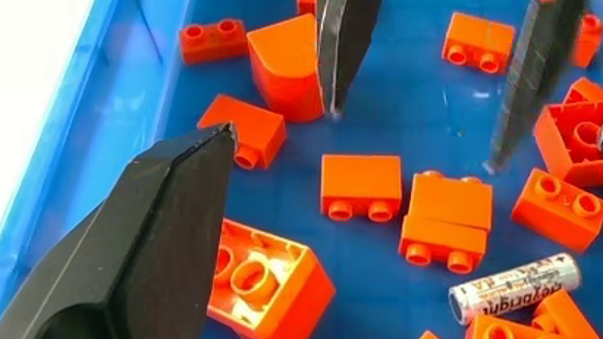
(1) Edge to edge, how wide is the battery at (503, 292)? (Unit: cm)
Solution: roughly 1.2cm
(2) Estimate the physical length of the battery at (503, 292) from the picture. (Unit: cm)
Solution: roughly 4.6cm
